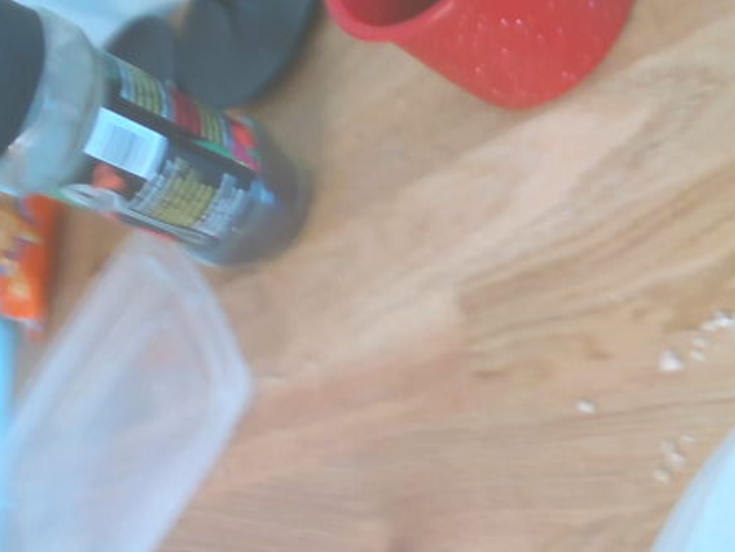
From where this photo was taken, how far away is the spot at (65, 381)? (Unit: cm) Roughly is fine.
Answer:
About 55cm.
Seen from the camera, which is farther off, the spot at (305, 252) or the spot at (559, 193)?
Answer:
It's the spot at (305, 252).
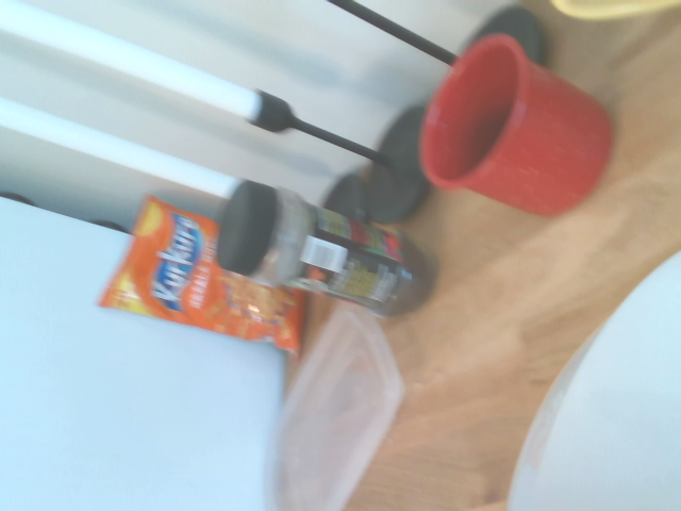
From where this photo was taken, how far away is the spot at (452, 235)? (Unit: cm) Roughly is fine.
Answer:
About 49cm.
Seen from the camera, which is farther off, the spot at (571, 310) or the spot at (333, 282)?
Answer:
It's the spot at (333, 282).
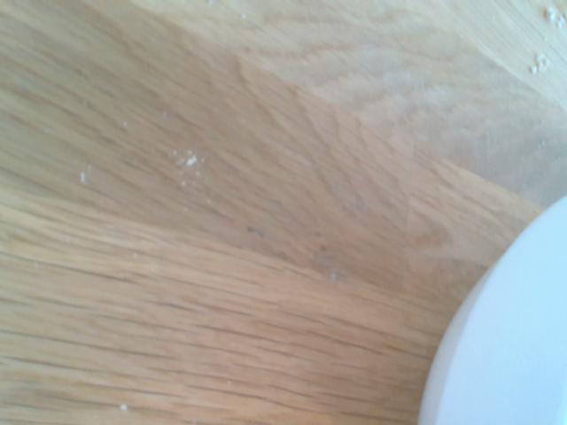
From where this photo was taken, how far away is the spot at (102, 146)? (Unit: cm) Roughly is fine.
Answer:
About 12cm.
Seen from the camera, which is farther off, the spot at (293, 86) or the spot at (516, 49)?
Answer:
It's the spot at (516, 49).
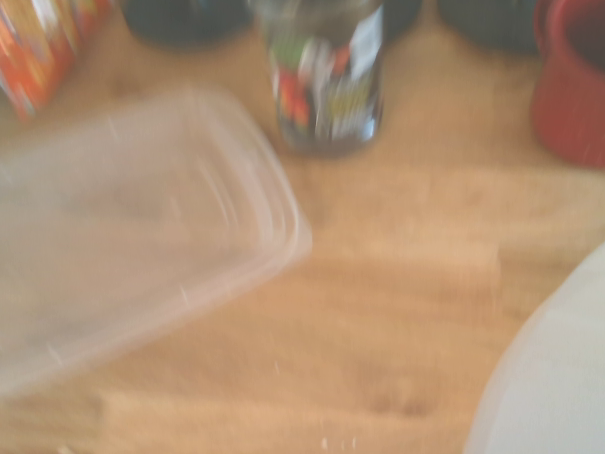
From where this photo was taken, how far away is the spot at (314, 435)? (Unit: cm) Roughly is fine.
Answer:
About 28cm.
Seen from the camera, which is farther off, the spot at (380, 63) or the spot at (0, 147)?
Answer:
It's the spot at (0, 147).
